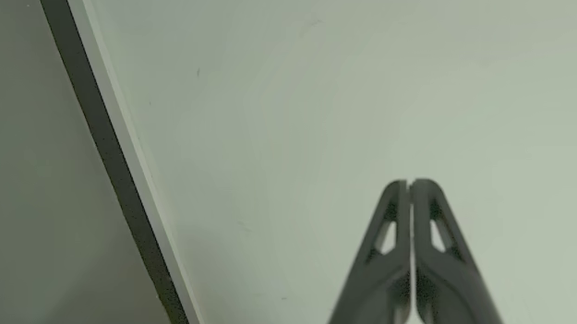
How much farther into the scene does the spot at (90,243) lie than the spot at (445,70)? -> 0.20 metres
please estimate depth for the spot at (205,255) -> 0.92 metres
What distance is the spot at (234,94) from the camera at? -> 0.71 metres
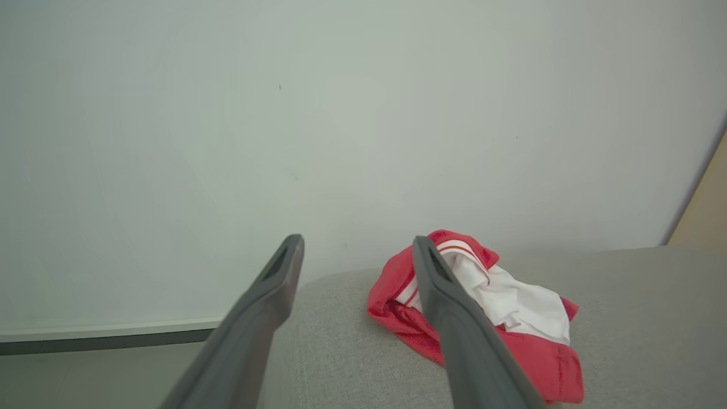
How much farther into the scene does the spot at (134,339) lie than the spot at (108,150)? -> 0.16 metres
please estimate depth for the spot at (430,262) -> 0.09 metres
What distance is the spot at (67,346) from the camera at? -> 0.60 metres
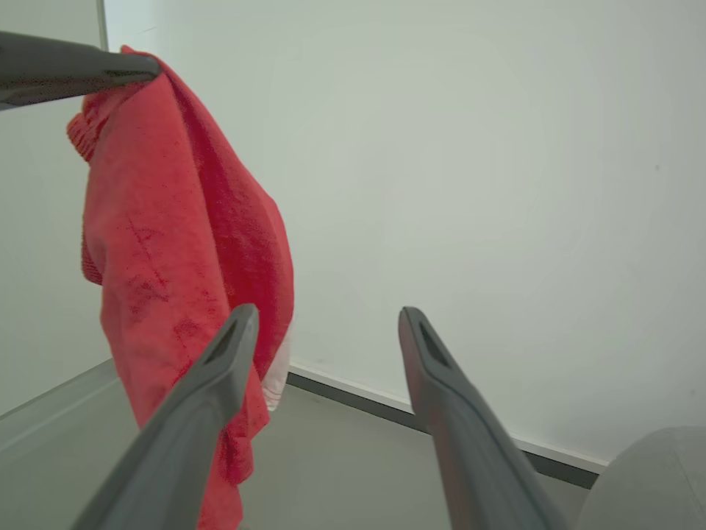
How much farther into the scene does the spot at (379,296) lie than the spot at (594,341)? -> 0.15 metres
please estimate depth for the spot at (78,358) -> 0.75 metres
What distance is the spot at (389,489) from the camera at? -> 0.65 metres
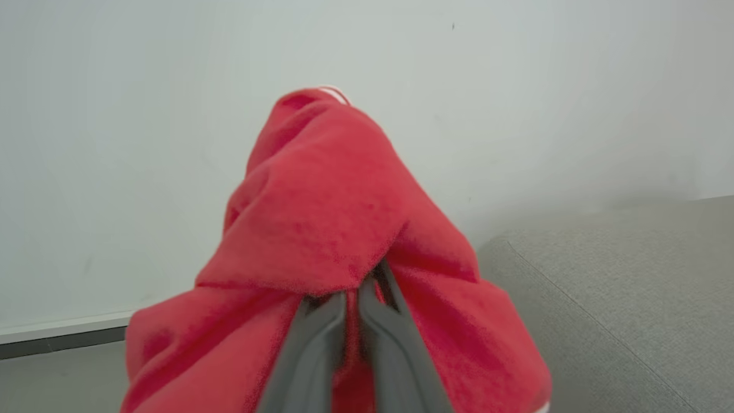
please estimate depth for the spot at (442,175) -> 0.81 metres
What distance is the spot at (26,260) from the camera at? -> 0.55 metres
